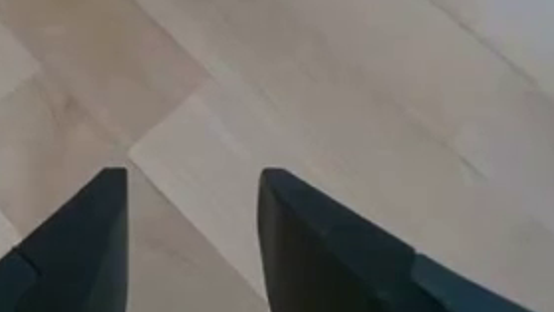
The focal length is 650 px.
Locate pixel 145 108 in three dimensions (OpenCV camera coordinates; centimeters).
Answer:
(-5.3, -1.9, 25.6)

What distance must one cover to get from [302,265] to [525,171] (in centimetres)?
21.1

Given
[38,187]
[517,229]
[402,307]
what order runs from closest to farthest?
1. [402,307]
2. [38,187]
3. [517,229]

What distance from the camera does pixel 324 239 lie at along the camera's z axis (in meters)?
0.083

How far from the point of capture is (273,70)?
0.274 metres

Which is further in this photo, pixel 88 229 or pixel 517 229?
pixel 517 229

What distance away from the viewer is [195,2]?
11.00 inches

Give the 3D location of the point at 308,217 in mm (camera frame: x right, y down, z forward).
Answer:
(4, 8, 89)

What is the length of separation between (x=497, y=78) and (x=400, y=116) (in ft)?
0.159

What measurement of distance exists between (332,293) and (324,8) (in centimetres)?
22.6

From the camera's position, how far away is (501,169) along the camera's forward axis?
0.277 metres

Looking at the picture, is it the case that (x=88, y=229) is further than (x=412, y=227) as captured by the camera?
No

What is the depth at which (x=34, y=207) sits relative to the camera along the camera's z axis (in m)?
0.231

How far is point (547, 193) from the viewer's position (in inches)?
10.92

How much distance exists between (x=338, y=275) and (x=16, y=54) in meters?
0.215

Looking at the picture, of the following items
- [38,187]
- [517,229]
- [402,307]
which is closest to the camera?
[402,307]

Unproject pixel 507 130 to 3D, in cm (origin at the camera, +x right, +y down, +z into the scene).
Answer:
(9.1, -1.1, 28.5)

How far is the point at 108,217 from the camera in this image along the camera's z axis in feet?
0.269

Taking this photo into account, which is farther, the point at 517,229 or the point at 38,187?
the point at 517,229

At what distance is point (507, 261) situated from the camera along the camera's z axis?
26.3cm

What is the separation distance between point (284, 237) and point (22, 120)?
0.180 m

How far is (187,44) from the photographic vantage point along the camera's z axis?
0.271 metres

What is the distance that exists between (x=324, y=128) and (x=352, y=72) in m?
0.030
